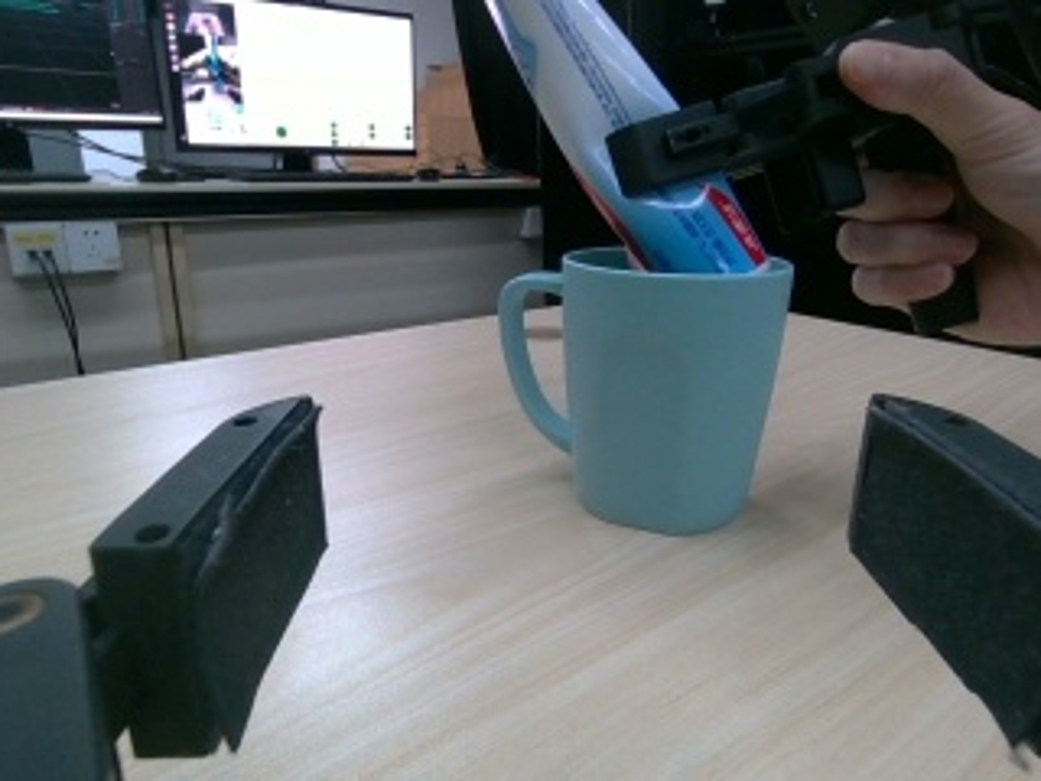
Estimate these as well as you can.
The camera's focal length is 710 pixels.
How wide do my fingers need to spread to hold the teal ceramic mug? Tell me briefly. The width of the teal ceramic mug is 11 centimeters.
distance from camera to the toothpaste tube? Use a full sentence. Looking through the camera, the toothpaste tube is about 26 centimeters away.
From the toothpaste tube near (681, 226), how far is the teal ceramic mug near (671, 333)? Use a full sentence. The estimated distance from the teal ceramic mug near (671, 333) to the toothpaste tube near (681, 226) is 4 centimeters.
